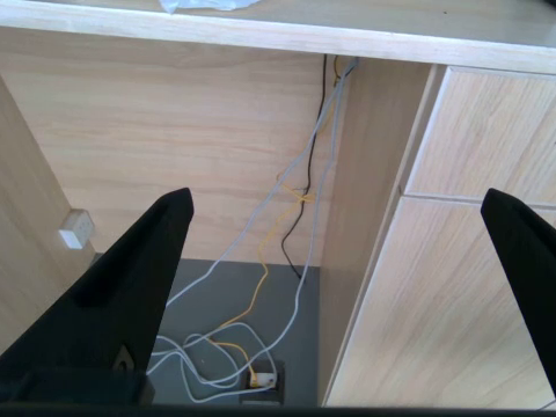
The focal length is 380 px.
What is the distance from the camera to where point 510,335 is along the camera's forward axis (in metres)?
0.494

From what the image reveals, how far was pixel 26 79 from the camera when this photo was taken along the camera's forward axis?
3.057 ft

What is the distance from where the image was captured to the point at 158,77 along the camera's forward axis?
0.886 meters

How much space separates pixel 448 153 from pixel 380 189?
0.373 ft

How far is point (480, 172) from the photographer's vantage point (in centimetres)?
29.5

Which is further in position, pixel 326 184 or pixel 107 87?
pixel 326 184

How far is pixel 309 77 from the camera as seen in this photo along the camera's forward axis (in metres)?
0.834

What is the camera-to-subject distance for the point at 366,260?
1.429 feet

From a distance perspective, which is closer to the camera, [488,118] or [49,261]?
[488,118]

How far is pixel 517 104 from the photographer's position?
249 mm

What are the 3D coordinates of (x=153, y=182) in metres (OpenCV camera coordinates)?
(-0.335, -0.070, 1.114)

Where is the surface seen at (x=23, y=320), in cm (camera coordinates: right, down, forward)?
(-63.6, 28.4, 105.6)

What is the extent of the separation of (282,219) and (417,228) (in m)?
0.816

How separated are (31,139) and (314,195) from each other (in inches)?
28.28

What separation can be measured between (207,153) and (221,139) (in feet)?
0.201

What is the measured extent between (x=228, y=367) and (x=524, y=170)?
0.998 meters

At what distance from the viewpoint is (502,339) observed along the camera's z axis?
1.657ft

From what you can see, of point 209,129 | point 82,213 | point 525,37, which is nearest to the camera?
point 525,37

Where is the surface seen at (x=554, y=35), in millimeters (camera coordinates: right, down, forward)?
(178, -112, 240)

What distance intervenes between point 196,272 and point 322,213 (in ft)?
1.568

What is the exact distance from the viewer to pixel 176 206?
0.402 feet

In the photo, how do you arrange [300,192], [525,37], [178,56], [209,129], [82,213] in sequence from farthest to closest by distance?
[82,213]
[300,192]
[209,129]
[178,56]
[525,37]

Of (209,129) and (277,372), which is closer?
(209,129)
